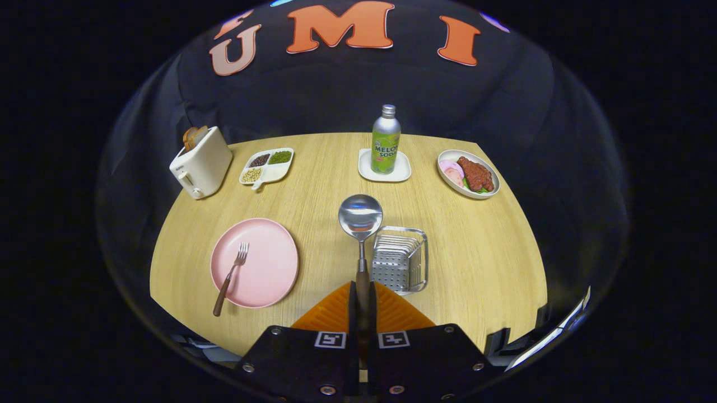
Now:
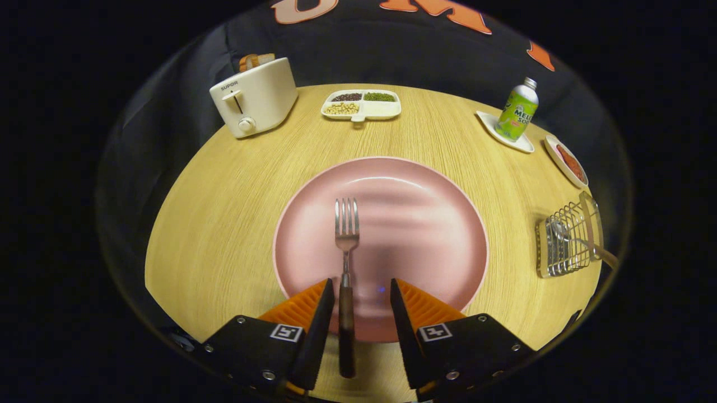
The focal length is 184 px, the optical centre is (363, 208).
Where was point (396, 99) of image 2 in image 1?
[290, 158]
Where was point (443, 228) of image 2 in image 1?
[284, 258]
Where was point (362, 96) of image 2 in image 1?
[268, 158]
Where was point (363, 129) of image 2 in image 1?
[261, 192]
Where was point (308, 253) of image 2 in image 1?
[226, 271]
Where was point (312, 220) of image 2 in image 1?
[227, 255]
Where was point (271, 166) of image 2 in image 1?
[213, 222]
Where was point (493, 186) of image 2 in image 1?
[337, 225]
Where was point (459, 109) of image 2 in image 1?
[347, 151]
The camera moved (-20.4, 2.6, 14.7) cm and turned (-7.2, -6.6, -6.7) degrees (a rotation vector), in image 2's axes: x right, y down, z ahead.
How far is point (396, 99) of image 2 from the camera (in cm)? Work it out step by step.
Same point in image 1: (290, 158)
Lens distortion: too large to triangulate
Depth ≈ 32.9 cm
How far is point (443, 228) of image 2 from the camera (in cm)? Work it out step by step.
Same point in image 1: (284, 258)
Lens distortion: too large to triangulate
Depth ≈ 18.4 cm
